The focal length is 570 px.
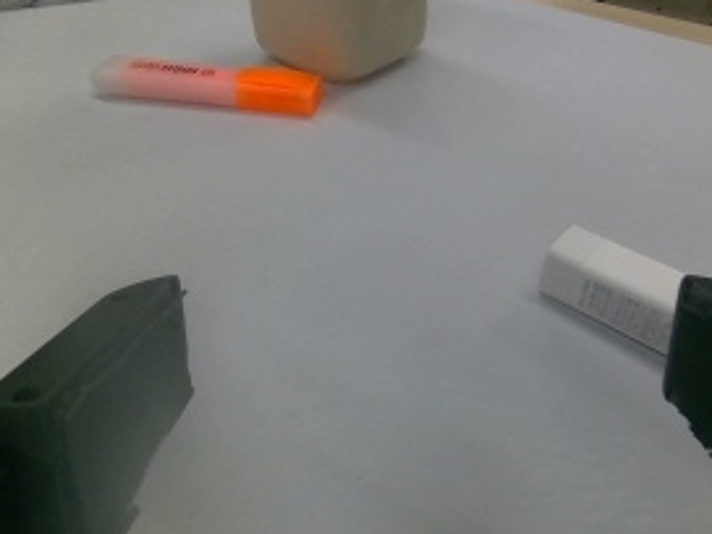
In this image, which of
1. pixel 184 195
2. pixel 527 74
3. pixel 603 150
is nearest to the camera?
pixel 184 195

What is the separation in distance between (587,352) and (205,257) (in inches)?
5.35

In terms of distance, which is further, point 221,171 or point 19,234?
point 221,171

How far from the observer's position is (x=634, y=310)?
17.0cm

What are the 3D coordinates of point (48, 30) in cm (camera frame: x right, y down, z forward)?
(-19.7, -15.2, 36.9)

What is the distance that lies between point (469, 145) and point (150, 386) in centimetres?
21.6

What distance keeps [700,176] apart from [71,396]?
264 mm

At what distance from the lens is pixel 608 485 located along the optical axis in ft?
0.476

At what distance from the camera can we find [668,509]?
0.140 metres

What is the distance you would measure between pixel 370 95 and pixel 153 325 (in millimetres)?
246

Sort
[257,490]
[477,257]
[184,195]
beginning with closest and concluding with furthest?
1. [257,490]
2. [477,257]
3. [184,195]

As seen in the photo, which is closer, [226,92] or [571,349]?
[571,349]

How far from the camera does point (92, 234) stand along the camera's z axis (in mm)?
221

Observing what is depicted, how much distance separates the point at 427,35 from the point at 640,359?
0.855ft

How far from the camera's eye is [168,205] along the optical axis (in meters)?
0.234

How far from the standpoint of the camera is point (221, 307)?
192mm

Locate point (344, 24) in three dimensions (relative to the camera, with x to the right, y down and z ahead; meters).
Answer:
(-0.006, -0.121, 0.283)

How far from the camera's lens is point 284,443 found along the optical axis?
0.156 m

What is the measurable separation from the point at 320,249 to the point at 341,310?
0.103ft

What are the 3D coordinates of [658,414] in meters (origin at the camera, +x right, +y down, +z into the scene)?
(0.087, 0.042, 0.159)

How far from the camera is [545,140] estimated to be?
0.267 metres

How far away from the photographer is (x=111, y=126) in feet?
0.917
